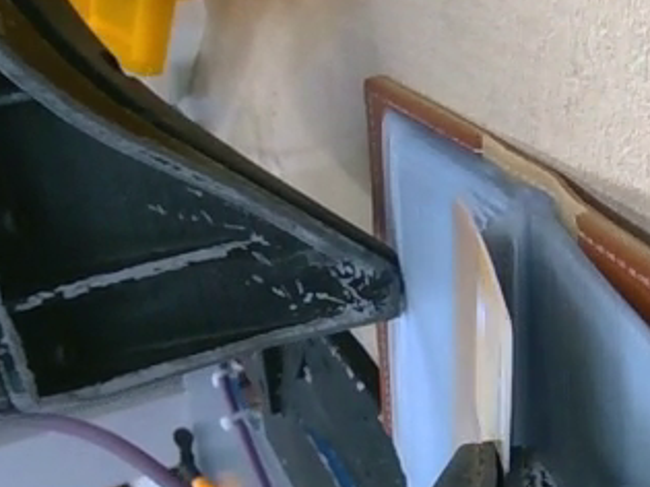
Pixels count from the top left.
Q1. Could you check if the point at [250, 291] is closer to the camera than 30 centimeters?
A1. Yes

Q2. Give me the range from the camera to the point at [275, 291]. Give it in centimeters. Leave out the unit.
A2. 21

Q3. Give me the depth of the point at [450, 52]. Give it in centimeters. Leave out the unit.
A3. 18

Q4. Please compute the straight-line distance between the point at [531, 308] and the point at [250, 291]. Give it in centimeters. Leave out the unit.
A4. 8

Q5. Report the depth value at the point at [75, 118]. Give it in centimeters. Leave out the unit.
A5. 19

Q6. distance from camera to the point at [124, 44] in centimeters? Leave out the unit.
A6. 34

